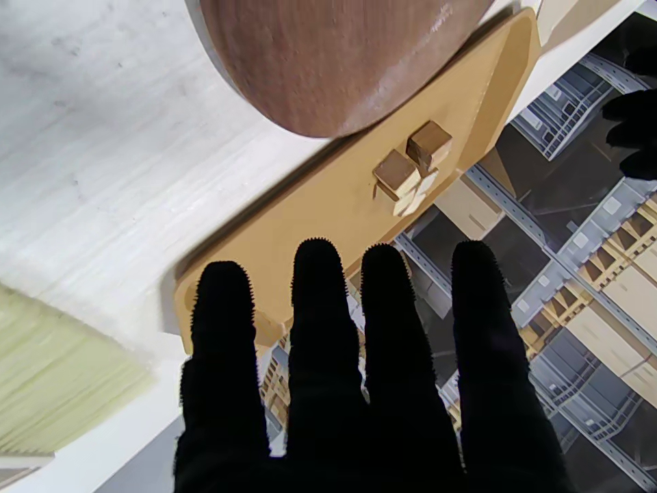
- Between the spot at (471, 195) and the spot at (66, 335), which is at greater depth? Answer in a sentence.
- The spot at (471, 195) lies farther out.
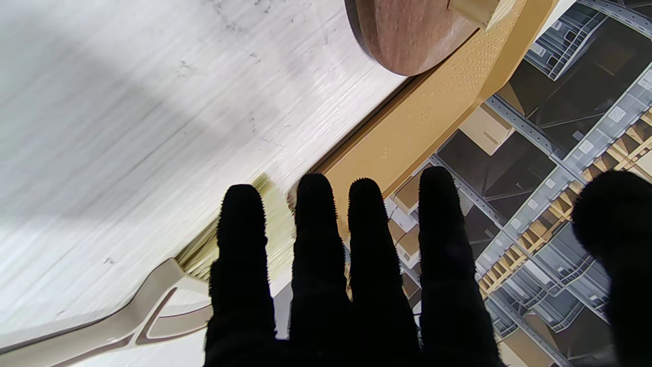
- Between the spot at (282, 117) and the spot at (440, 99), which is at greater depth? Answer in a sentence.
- The spot at (440, 99) lies farther out.
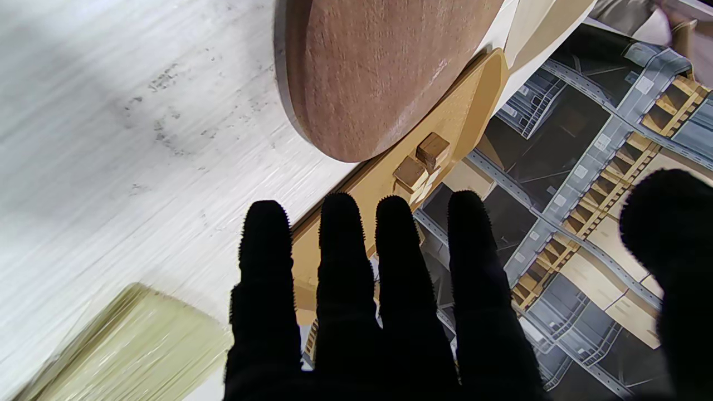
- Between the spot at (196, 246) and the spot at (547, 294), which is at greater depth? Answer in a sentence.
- The spot at (547, 294) lies farther out.
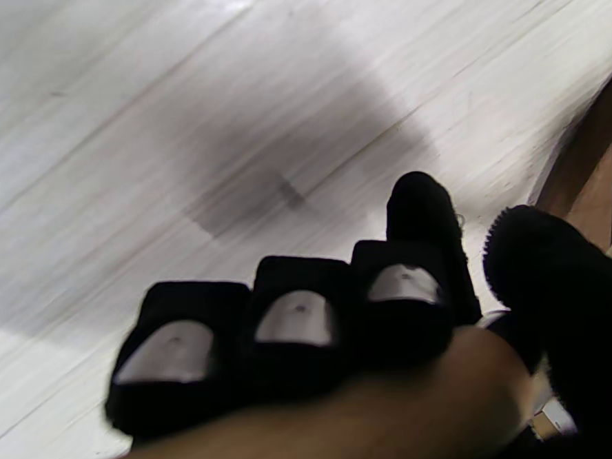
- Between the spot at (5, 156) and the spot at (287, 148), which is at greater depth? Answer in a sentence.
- The spot at (287, 148) lies farther out.
